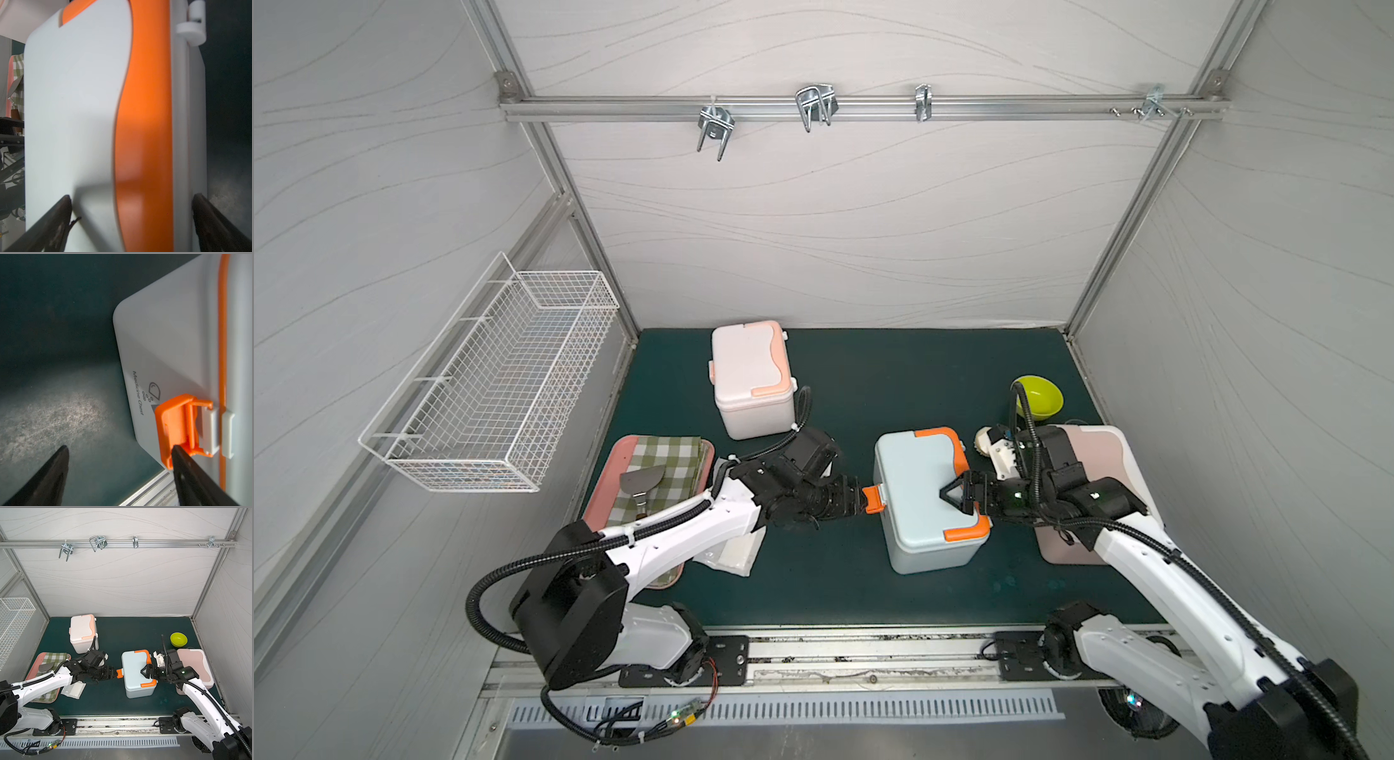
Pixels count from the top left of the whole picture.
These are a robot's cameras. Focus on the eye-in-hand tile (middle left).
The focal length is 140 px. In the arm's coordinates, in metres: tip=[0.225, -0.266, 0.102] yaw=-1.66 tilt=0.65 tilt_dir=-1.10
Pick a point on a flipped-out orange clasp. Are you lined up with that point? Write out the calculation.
Flipped-out orange clasp: at (175, 425)
Where the gripper would land if it went straight down: (79, 411)
Gap right in the picture ≈ 0.041 m
Gap up in the picture ≈ 0.015 m (measured parallel to the ground, though from here the point appears below the landing spot)
Picture right, in the arm's axes = (cos(yaw), sin(yaw)) = (cos(-1.66), sin(-1.66)) = (-0.089, -0.996)
Picture up, in the arm's axes = (-sin(yaw), cos(yaw)) = (0.996, -0.089)
Move = gap right × picture right + gap up × picture up = 0.041 × (-0.089, -0.996) + 0.015 × (0.996, -0.089) = (0.011, -0.042) m
New position = tip + move = (0.225, -0.266) + (0.011, -0.042) = (0.236, -0.308) m
Length of the move = √(0.011² + (-0.042)²) = 0.043 m
Lined up (within 0.02 m)? 0.043 ≥ 0.02, so no
